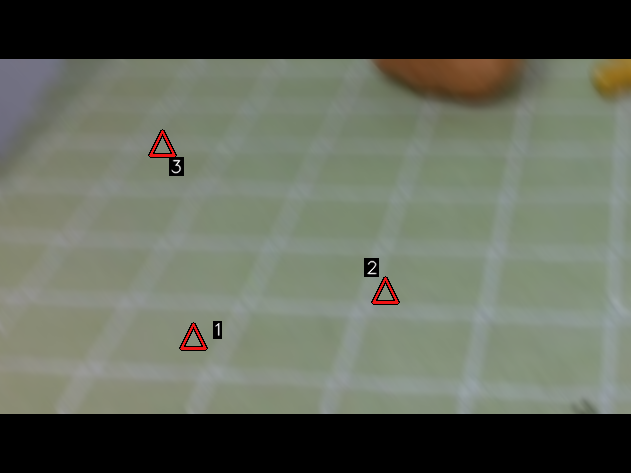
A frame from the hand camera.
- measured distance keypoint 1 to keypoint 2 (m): 0.07
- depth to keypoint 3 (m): 0.52
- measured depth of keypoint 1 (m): 0.40
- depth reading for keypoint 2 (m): 0.40
